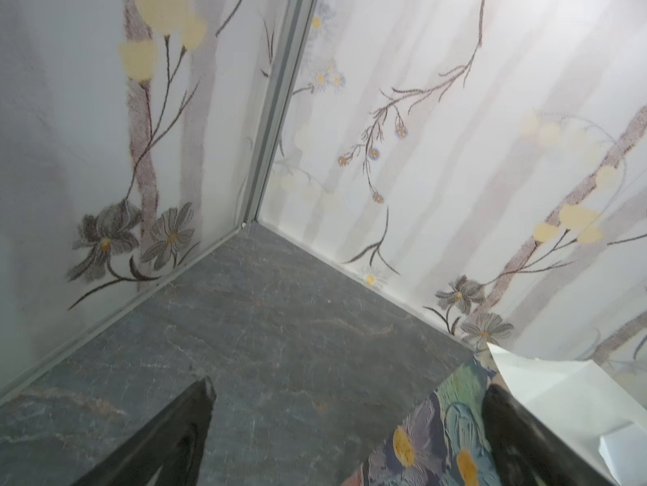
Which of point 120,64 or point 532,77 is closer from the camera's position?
point 120,64

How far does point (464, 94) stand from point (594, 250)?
14.20 inches

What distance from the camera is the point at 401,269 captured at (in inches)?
23.57

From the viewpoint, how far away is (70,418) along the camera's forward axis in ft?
0.944

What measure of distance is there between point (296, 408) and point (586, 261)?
1.858 ft

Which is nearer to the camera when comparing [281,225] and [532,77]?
[532,77]

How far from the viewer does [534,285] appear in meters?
0.517

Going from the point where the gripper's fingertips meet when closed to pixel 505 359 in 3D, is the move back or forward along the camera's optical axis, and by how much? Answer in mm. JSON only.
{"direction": "forward", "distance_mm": 69}

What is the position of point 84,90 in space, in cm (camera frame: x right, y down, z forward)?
(-20.6, -12.4, 25.4)

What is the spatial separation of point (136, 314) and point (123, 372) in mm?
75

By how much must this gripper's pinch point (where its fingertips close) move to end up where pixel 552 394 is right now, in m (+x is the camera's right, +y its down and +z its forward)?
(0.165, 0.057, 0.096)

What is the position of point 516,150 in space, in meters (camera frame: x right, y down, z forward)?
(0.332, -0.148, 0.437)

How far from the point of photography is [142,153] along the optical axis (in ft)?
1.107

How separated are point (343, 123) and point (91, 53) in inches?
14.17

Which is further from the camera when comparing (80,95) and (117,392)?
(117,392)

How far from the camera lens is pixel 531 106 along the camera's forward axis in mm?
405

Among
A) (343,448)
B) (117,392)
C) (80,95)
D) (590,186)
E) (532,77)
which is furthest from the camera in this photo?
(590,186)

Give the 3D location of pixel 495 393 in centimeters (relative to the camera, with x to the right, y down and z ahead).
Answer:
(5.6, 4.5, 8.3)

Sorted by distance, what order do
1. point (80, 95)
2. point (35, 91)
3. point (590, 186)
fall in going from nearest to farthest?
point (35, 91) → point (80, 95) → point (590, 186)

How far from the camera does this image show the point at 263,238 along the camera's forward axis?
0.590 m

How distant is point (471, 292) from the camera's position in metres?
0.565

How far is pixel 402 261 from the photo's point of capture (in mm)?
591

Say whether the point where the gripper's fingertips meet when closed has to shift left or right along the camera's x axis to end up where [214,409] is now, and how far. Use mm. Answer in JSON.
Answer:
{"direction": "left", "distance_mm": 134}

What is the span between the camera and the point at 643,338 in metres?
0.487

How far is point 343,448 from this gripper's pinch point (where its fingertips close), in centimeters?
31.7

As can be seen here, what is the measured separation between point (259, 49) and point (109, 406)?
468mm

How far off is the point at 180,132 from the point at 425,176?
40.5cm
